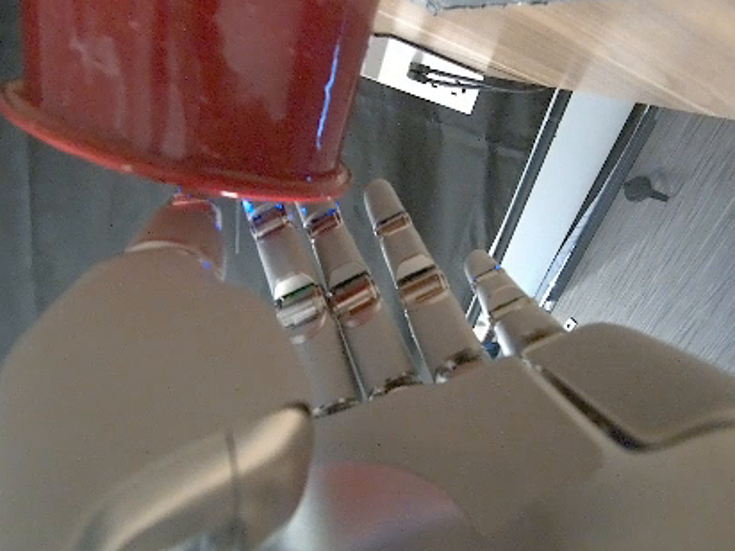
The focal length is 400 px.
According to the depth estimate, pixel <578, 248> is 1.74m from the camera.
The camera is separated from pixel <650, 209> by 1.48m.
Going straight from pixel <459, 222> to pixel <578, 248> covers 1.31m.
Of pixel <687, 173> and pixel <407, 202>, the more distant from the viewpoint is pixel <687, 173>.
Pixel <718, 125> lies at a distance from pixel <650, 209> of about 0.28m.
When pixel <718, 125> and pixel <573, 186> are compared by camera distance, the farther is pixel <573, 186>.
